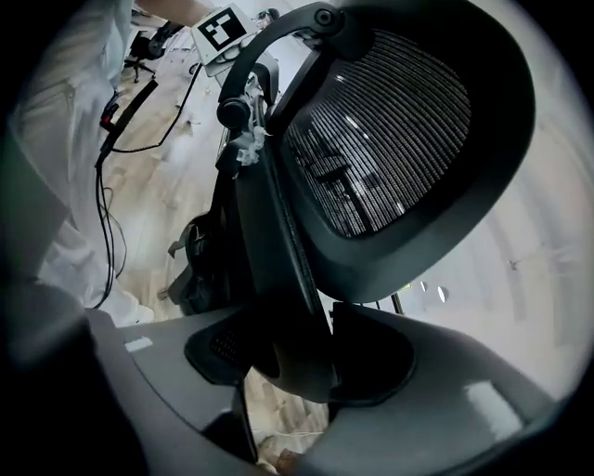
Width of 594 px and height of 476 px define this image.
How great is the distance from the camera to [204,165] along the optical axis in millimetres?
1219

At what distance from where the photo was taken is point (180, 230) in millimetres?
820

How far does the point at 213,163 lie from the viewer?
133.5cm

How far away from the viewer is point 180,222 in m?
0.836

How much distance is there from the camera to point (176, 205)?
2.793 feet

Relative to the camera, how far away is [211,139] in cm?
143.4

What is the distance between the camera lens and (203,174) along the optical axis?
1.177m
